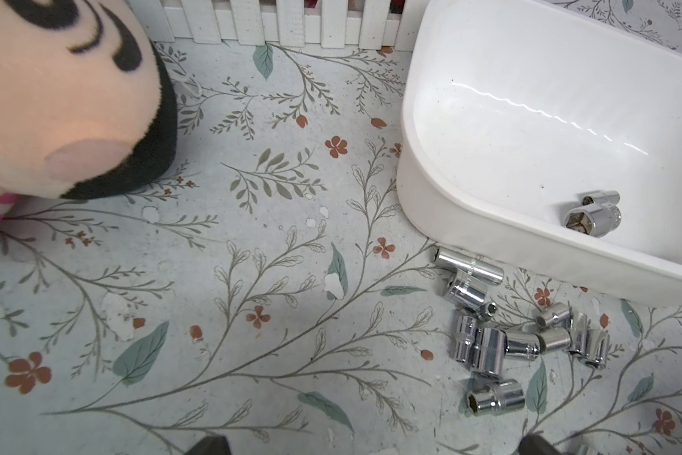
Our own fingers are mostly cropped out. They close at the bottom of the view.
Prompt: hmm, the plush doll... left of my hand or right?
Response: Left.

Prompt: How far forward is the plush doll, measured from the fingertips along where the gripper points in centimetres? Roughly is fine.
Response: 7 cm.

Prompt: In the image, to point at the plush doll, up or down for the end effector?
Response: Up.

